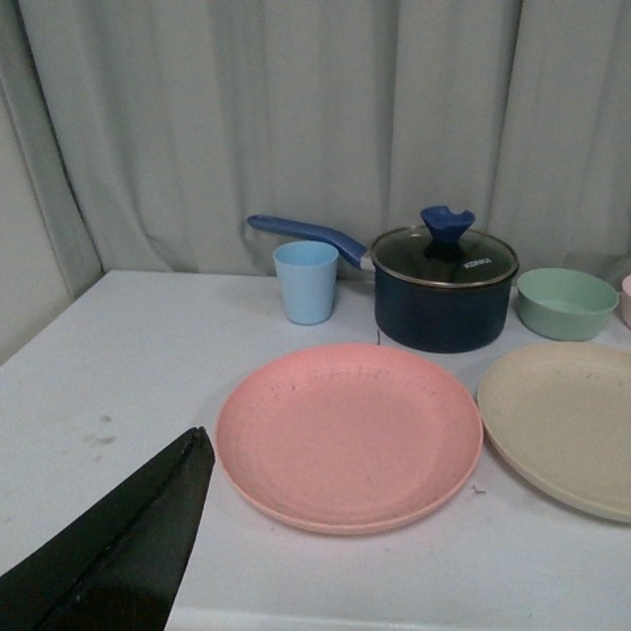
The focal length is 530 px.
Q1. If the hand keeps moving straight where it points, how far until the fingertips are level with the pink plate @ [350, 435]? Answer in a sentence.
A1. The gripper's remaining advance to be level with the pink plate @ [350, 435] is 28.0 centimeters.

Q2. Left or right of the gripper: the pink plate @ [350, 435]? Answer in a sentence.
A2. From the hand's current position, the pink plate @ [350, 435] is to the left.

